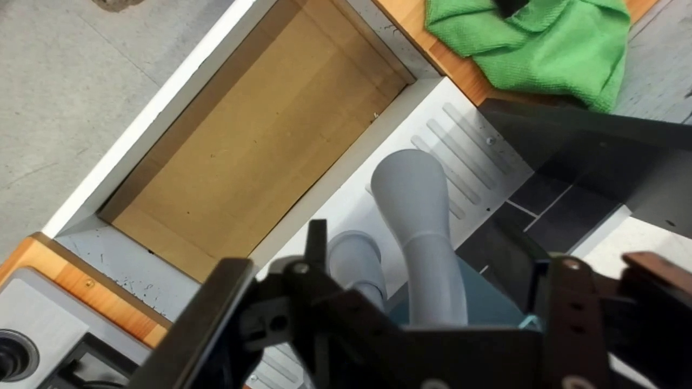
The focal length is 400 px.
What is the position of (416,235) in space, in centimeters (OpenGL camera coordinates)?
(2.8, -1.6, -15.6)

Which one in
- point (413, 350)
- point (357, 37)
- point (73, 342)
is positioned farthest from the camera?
point (357, 37)

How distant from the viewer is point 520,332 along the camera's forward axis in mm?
97

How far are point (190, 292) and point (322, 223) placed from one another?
1.001 feet

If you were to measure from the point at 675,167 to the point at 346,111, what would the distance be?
0.287 meters

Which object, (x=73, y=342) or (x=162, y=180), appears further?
(x=162, y=180)

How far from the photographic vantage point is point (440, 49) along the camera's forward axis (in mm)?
308

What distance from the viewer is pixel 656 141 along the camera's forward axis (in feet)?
0.550

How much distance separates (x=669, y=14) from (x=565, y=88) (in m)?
0.105

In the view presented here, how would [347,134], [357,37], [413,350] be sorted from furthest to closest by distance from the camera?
[347,134], [357,37], [413,350]

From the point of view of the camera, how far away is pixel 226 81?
1.252 ft

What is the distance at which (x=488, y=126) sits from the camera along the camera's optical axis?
12.79 inches

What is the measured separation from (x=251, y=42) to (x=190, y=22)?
503mm

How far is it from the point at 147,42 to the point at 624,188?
842mm

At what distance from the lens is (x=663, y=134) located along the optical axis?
167 mm

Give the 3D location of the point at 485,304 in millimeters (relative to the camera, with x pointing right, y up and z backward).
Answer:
(76, -60, -216)

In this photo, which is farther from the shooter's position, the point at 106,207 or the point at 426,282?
the point at 106,207

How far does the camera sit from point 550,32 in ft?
0.945

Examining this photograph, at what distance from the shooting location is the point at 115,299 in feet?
1.089

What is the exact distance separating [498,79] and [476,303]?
0.555ft

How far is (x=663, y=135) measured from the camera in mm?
167

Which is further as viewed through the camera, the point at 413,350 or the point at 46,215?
the point at 46,215

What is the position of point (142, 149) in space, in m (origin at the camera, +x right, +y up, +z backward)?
(-0.183, 0.041, -0.359)
